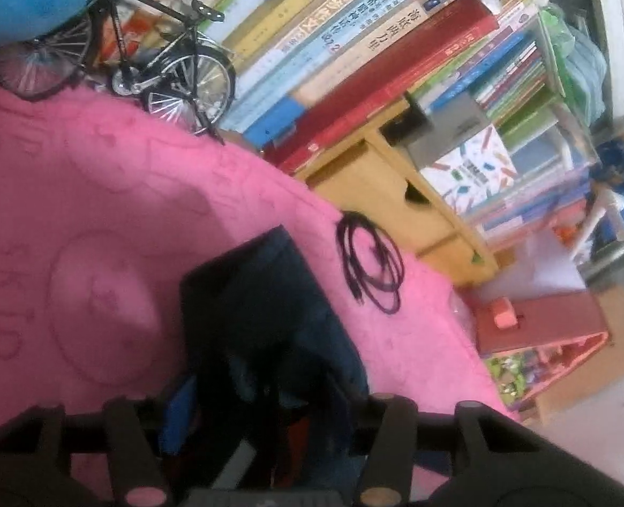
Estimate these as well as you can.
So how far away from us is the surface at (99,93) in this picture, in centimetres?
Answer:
19.2 centimetres.
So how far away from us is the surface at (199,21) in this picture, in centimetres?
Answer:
21.1 centimetres.
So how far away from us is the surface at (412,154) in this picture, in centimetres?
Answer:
38.6 centimetres.
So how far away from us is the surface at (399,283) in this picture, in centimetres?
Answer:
41.2 centimetres.
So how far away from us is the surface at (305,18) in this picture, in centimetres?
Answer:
24.6 centimetres.
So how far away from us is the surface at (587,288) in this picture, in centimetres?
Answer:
56.0 centimetres.
